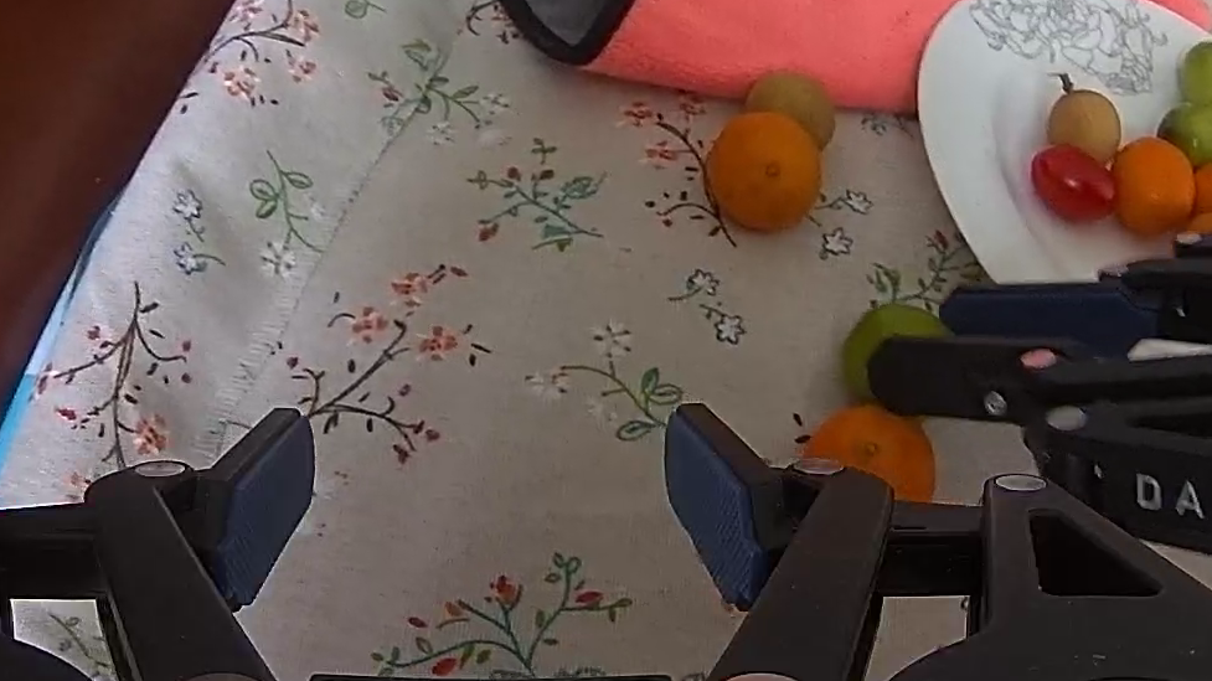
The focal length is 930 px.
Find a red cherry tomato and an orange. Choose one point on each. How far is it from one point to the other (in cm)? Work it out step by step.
Red cherry tomato: pixel (1067, 178), depth ≈ 24.7 cm
Orange: pixel (764, 166), depth ≈ 25.1 cm
Difference across the image ≈ 10.1 cm
Depth difference = 25.1 - 24.7 = 0.4 cm
Straight-line distance = √(difference across the image² + depth difference²) = √(10.1² + 0.4²) = 10.1 cm
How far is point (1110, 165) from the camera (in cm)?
25.3
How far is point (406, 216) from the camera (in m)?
0.276
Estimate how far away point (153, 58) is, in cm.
25.7
